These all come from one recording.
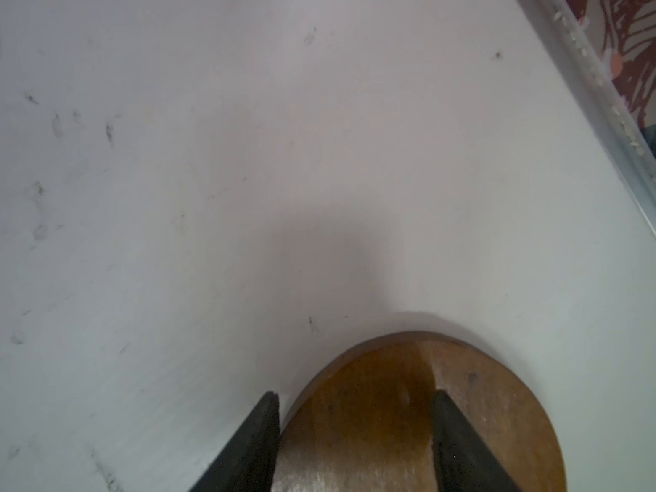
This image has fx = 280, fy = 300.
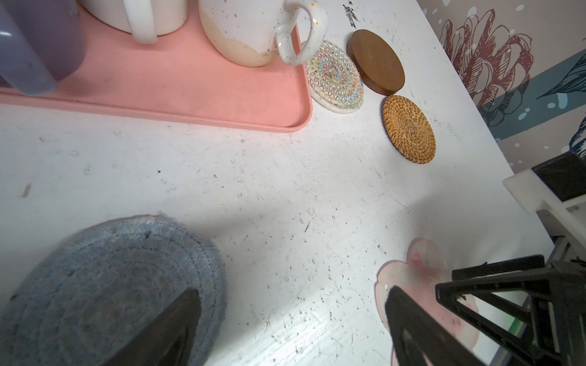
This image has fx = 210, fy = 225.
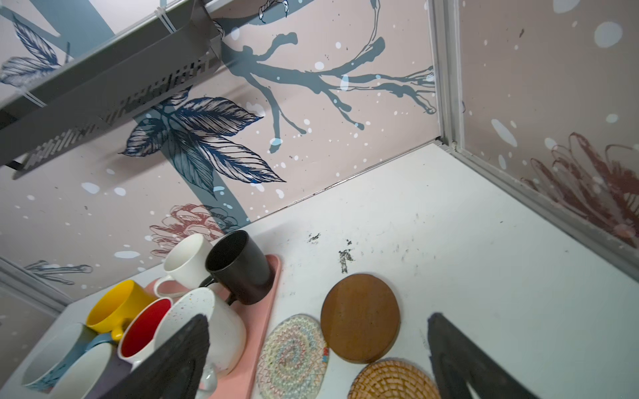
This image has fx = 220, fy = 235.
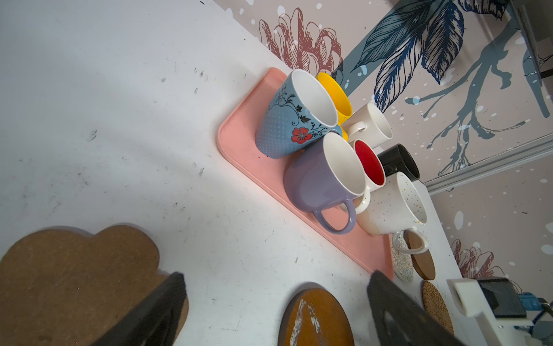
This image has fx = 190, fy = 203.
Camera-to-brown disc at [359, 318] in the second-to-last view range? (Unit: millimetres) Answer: 301
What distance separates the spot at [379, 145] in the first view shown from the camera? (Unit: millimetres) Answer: 103
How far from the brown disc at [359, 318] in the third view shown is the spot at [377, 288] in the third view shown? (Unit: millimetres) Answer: 46
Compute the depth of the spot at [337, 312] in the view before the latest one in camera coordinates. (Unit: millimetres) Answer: 318
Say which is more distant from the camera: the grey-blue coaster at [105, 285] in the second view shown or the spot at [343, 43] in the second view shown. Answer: spot at [343, 43] in the second view shown
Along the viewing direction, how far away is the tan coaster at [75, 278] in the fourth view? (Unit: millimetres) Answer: 130
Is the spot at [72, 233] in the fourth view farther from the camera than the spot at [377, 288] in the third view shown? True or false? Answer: False.
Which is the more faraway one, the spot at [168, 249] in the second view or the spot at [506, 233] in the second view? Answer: spot at [506, 233] in the second view
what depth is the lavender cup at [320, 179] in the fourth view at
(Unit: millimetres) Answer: 240
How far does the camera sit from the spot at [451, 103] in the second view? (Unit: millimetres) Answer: 404
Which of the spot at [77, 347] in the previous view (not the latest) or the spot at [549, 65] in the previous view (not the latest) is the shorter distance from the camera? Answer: spot at [549, 65] in the previous view (not the latest)
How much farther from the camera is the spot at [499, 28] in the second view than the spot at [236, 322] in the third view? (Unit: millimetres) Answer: 114
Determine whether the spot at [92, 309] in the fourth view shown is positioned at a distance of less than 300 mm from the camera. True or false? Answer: True.
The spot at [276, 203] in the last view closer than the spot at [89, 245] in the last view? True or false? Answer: False.
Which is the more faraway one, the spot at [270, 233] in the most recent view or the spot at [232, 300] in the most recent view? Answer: spot at [270, 233] in the most recent view
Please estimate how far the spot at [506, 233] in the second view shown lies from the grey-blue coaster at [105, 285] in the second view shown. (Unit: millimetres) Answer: 506
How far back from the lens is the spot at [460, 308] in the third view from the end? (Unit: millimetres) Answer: 174
